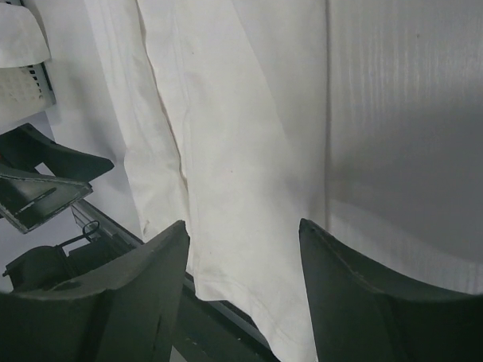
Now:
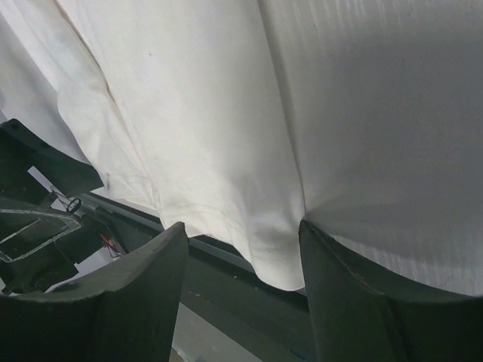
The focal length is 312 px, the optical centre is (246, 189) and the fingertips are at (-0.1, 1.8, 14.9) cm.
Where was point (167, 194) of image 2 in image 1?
[206, 262]
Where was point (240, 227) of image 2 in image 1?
[264, 308]
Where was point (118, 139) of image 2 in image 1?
[175, 206]
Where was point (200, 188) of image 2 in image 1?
[236, 265]
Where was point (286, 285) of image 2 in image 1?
out of view
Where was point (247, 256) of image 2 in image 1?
[264, 331]
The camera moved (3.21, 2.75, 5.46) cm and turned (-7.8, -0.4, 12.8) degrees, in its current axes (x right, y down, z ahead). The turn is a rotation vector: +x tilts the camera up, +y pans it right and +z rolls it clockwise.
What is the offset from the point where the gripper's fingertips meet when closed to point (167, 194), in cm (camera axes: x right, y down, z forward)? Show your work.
Same point in image 1: (206, 262)
Lens distortion: small
Corrected for the turn = (206, 262) rotated by (7.8, 0.4, -12.8) degrees = (221, 225)
Shift in x = 221 - 167 = 54 px
Pixels from centre = 221 - 246 = -25 px
Depth = (focal length * move right - pixels from centre * move ahead) / shift = (312 * 3.21 - (-25) * 5.46) / 54 = (1001.52 - (-136.5)) / 54 = 1138.02 / 54 = 21.1 cm
Right of the camera = (x - centre x) * depth / focal length = (167 - 246) * 21.1 / 312 = -5.3 cm
Down from the camera = (y - centre y) * depth / focal length = (194 - 189) * 21.1 / 312 = 0.3 cm
Offset = (right, down, depth) - fingertips = (-5.3, 0.3, 21.1) - (-0.1, 1.8, 14.9) = (-5.2, -1.5, 6.2) cm
Between the fingers? no
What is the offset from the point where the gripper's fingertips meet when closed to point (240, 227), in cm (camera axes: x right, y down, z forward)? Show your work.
Same point in image 1: (264, 308)
Lens distortion: small
Corrected for the turn = (264, 308) rotated by (7.8, 0.4, -12.8) degrees = (286, 255)
Shift in x = 286 - 240 = 46 px
Pixels from centre = 286 - 246 = 40 px
Depth = (focal length * move right - pixels from centre * move ahead) / shift = (312 * 3.21 - 40 * 5.46) / 46 = (1001.52 - 218.4) / 46 = 783.12 / 46 = 17.0 cm
Right of the camera = (x - centre x) * depth / focal length = (240 - 246) * 17.0 / 312 = -0.3 cm
Down from the camera = (y - centre y) * depth / focal length = (227 - 189) * 17.0 / 312 = 2.1 cm
Offset = (right, down, depth) - fingertips = (-0.3, 2.1, 17.0) - (-0.1, 1.8, 14.9) = (-0.2, 0.3, 2.1) cm
Between the fingers? no
